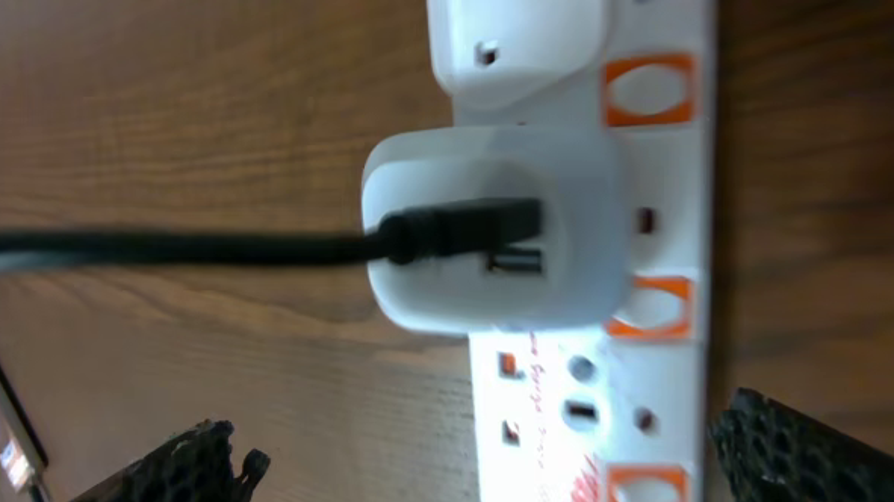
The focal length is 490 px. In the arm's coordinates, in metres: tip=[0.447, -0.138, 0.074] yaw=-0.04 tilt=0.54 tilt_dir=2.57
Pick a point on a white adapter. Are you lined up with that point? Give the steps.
White adapter: at (463, 294)
Spot straight below the gripper: (540, 365)
Offset right in the picture ≈ -0.008 m
Offset up in the picture ≈ 0.027 m
Picture right, in the arm's axes = (cos(yaw), sin(yaw)) = (cos(-0.04), sin(-0.04)) = (0.999, -0.040)
Picture up, in the arm's axes = (-sin(yaw), cos(yaw)) = (0.040, 0.999)
Move = offset right × picture right + offset up × picture up = -0.008 × (0.999, -0.040) + 0.027 × (0.040, 0.999) = (-0.007, 0.027) m
New position = tip + move = (0.447, -0.138) + (-0.007, 0.027) = (0.440, -0.111) m
Distance to move = √((-0.007)² + 0.027²) = 0.028 m
Lined up (within 0.02 m)? 0.028 ≥ 0.02, so no
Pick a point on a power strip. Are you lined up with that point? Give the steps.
Power strip: at (593, 65)
Spot straight below the gripper: (540, 365)
Offset right in the picture ≈ 0.013 m
Offset up in the picture ≈ 0.079 m
Picture right, in the arm's axes = (cos(yaw), sin(yaw)) = (cos(-0.04), sin(-0.04)) = (0.999, -0.040)
Picture up, in the arm's axes = (-sin(yaw), cos(yaw)) = (0.040, 0.999)
Move = offset right × picture right + offset up × picture up = 0.013 × (0.999, -0.040) + 0.079 × (0.040, 0.999) = (0.016, 0.078) m
New position = tip + move = (0.447, -0.138) + (0.016, 0.078) = (0.463, -0.060) m
Distance to move = √(0.016² + 0.078²) = 0.080 m
Lined up (within 0.02 m)? 0.080 ≥ 0.02, so no
